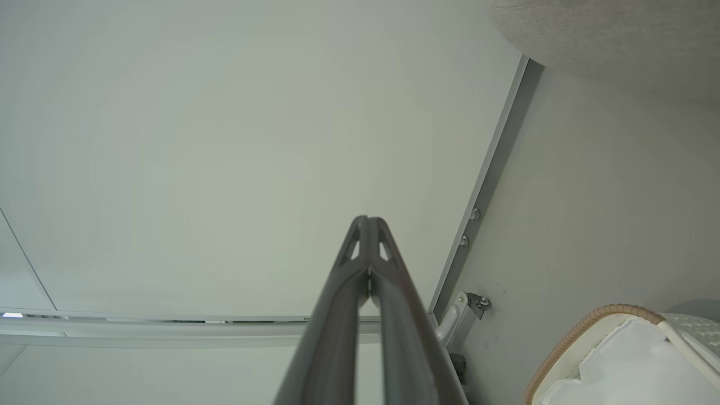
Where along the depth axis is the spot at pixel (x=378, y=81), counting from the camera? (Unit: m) 0.59m
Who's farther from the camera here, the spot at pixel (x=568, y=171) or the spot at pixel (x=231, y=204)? the spot at pixel (x=231, y=204)
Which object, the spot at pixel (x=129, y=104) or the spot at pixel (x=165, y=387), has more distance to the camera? the spot at pixel (x=165, y=387)
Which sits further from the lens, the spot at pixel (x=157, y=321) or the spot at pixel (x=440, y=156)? the spot at pixel (x=157, y=321)
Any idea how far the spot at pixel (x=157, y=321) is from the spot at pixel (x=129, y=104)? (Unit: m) 0.62m
